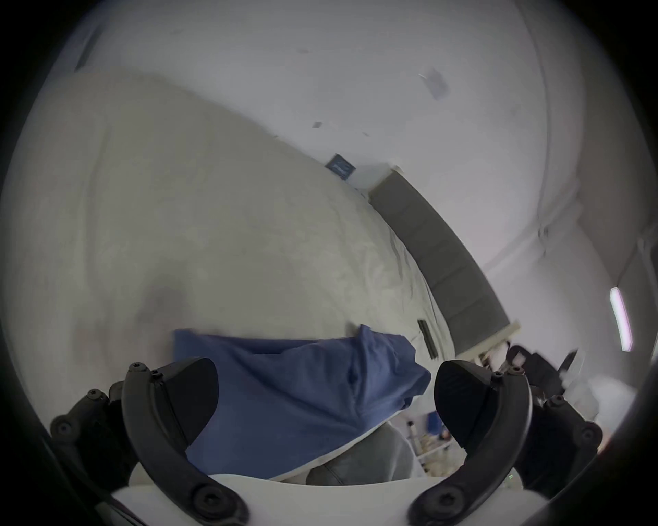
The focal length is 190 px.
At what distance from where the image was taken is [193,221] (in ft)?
0.745

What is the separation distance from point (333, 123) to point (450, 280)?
3.346ft

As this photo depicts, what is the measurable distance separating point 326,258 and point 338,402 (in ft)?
0.960

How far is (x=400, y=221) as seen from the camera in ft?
3.413

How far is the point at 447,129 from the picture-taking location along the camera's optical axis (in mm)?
1044

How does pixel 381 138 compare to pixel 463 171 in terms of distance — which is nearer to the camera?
pixel 381 138

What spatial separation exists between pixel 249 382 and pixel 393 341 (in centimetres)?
30.3

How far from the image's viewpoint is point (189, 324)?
0.159 metres

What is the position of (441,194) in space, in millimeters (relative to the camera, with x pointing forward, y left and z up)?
(1585, -1067, 663)

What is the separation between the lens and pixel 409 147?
113.6 centimetres

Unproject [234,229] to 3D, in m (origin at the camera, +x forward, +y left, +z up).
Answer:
(0.281, 0.149, 0.054)

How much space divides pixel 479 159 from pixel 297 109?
167.3cm

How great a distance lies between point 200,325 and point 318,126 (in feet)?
3.666

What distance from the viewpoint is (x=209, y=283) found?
20.2 cm

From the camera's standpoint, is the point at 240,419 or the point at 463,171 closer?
the point at 240,419

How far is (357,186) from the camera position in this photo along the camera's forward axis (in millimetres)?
1314

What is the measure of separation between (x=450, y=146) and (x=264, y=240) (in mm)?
1642

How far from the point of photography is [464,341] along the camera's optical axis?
2.107ft

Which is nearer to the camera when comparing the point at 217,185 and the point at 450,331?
the point at 217,185

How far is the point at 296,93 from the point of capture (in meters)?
0.728

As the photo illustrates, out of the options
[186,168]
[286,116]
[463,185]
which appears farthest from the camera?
[463,185]

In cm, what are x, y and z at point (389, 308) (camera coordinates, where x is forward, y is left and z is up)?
(52.9, -17.2, -12.6)

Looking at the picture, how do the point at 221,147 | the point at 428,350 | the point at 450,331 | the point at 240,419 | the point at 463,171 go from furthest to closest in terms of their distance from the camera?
the point at 463,171 → the point at 450,331 → the point at 428,350 → the point at 221,147 → the point at 240,419
